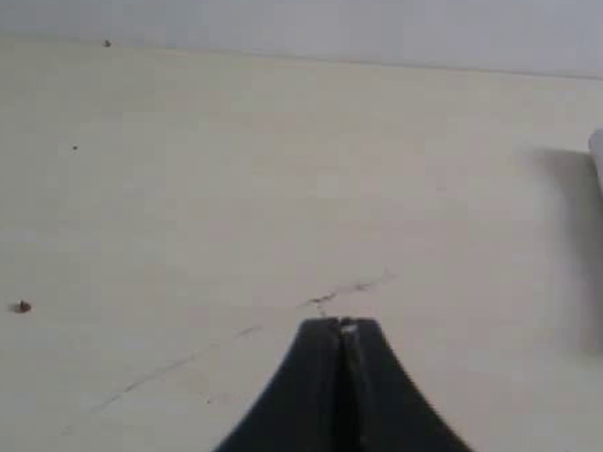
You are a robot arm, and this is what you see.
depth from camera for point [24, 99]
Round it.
~58 centimeters
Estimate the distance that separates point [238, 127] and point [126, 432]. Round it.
~30 centimeters
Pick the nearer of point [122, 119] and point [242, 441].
point [242, 441]
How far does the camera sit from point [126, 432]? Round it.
~32 centimeters
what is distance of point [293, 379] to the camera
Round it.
~9 centimeters
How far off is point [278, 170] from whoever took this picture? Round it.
~50 centimeters
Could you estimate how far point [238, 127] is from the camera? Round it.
~55 centimeters
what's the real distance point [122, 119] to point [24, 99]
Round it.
~9 centimeters
